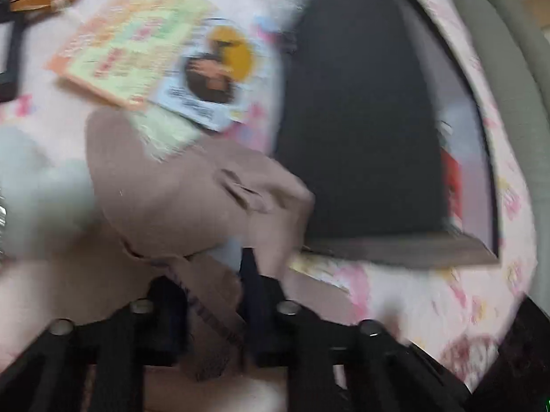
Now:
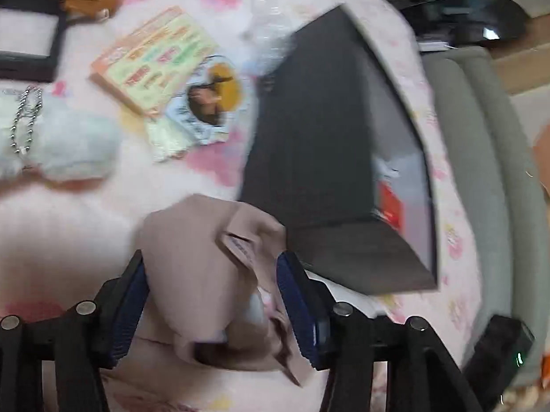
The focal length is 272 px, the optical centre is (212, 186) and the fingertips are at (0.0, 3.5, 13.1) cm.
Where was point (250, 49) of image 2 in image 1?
[258, 2]
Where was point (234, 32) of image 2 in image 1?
out of view
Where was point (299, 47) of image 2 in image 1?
out of view
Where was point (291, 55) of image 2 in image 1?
[312, 5]
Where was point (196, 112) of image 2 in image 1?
[198, 91]
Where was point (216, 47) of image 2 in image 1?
[213, 10]
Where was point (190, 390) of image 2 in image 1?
[220, 407]
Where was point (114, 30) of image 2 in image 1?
[76, 17]
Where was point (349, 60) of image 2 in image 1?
[388, 5]
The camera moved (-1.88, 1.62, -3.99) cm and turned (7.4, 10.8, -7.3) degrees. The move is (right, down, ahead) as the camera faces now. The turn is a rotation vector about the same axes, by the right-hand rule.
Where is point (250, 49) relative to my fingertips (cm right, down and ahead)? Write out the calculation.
In image 1: (258, 2)
Lens distortion: too large to triangulate
Estimated depth ≈ 25.3 cm
Right of the camera ≈ 3.9 cm
Down from the camera ≈ -14.2 cm
From the fingertips = (right, down, depth) - fingertips = (3.9, -14.2, 25.3) - (0.0, 3.5, 13.1) = (3.9, -17.7, 12.2) cm
Between the fingers? no
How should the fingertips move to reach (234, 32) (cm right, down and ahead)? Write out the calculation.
In image 1: out of view, so can't triangulate
Estimated depth ≈ 24.3 cm
Right of the camera ≈ 2.2 cm
Down from the camera ≈ -15.6 cm
From the fingertips = (right, down, depth) - fingertips = (2.2, -15.6, 24.3) - (0.0, 3.5, 13.1) = (2.2, -19.1, 11.2) cm
Between the fingers? no
